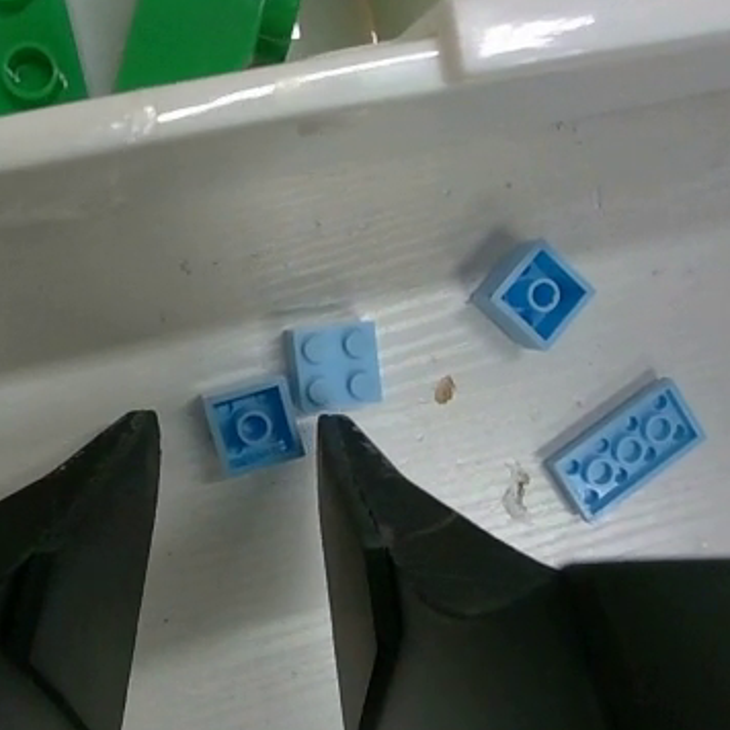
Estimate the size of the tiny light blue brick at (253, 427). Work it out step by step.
Actual size ≈ 1.6 cm
Edge pixels: (243, 387), (264, 466)
Size in pixels = √((264 - 243)² + (466 - 387)²) = 82 px
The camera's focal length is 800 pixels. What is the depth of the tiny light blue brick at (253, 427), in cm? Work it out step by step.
Distance from the camera = focal length × actual size / size in pixels = 800 × 1.6 / 82 = 15.6 cm
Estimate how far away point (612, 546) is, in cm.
17.2
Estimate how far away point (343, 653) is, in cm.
11.0
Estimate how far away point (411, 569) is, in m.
0.08
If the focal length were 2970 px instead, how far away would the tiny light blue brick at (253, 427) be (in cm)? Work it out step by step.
Distance from the camera = focal length × actual size / size in pixels = 2970 × 1.6 / 82 = 58.0 cm
